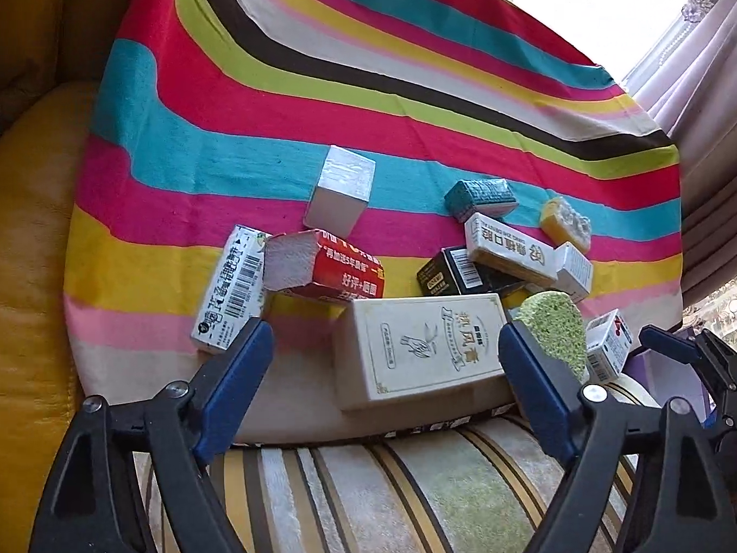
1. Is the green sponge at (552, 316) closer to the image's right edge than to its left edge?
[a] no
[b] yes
b
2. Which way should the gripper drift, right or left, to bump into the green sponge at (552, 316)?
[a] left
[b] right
b
